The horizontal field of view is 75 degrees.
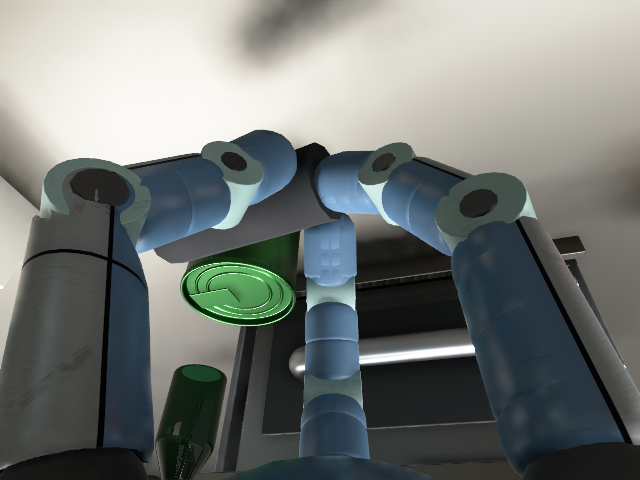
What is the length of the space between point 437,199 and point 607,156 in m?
0.186

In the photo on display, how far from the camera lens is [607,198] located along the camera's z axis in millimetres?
241

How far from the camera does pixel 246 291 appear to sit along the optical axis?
0.226m

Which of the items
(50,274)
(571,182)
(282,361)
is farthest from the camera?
(282,361)

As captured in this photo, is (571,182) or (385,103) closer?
(385,103)

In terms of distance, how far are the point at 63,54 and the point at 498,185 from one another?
0.650ft

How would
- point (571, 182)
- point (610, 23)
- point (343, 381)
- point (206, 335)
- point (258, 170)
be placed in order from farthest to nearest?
point (206, 335)
point (571, 182)
point (610, 23)
point (343, 381)
point (258, 170)

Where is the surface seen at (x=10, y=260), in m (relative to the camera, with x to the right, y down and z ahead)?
(-0.179, 0.012, 0.240)

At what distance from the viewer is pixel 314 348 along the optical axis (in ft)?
0.434

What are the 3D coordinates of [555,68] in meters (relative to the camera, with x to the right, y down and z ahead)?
(0.105, -0.076, 0.185)

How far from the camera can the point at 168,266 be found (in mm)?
304

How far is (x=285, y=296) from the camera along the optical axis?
228 mm

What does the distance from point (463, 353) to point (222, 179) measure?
18.0cm

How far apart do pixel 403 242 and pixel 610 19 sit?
0.505ft

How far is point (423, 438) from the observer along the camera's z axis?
222 mm

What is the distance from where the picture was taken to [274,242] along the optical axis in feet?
0.717

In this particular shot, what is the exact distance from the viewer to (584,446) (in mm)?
48

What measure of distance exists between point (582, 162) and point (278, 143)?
18.6cm

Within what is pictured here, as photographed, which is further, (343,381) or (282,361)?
(282,361)

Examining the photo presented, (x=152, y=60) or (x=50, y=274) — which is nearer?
(x=50, y=274)

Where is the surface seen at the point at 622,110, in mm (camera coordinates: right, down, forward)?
(145, -62, 199)

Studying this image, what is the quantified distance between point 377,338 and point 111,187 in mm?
191

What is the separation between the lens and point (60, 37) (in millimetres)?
182
